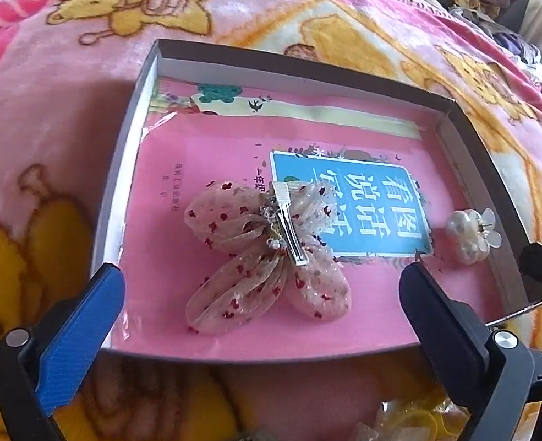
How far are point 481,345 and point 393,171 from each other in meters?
0.217

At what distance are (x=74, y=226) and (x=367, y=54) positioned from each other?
38.4 centimetres

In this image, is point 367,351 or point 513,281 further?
point 513,281

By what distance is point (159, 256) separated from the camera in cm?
18.4

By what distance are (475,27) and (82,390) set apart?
161.1 centimetres

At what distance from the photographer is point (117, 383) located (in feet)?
0.469

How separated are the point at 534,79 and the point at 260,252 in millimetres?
1474

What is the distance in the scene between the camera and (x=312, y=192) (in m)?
0.200

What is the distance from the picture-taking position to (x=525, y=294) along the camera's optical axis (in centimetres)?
21.6

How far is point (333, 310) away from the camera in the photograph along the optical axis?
185 mm

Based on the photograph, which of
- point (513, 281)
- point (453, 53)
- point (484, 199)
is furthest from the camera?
point (453, 53)

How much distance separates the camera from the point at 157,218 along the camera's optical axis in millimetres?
195

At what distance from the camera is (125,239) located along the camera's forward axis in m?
0.182

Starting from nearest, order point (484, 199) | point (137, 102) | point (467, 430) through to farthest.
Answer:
point (467, 430), point (137, 102), point (484, 199)

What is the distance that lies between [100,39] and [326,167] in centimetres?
24.9

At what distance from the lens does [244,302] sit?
170 millimetres

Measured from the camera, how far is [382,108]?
11.99 inches

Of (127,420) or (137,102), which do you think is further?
(137,102)

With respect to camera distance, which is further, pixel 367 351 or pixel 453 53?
pixel 453 53

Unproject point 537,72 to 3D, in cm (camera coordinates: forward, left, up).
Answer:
(99.8, -113.9, 56.9)

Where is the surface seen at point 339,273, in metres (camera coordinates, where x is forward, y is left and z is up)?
(0.189, -0.039, -0.031)

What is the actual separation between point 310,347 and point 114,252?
11.7 cm

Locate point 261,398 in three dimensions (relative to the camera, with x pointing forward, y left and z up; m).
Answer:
(0.161, 0.004, -0.094)
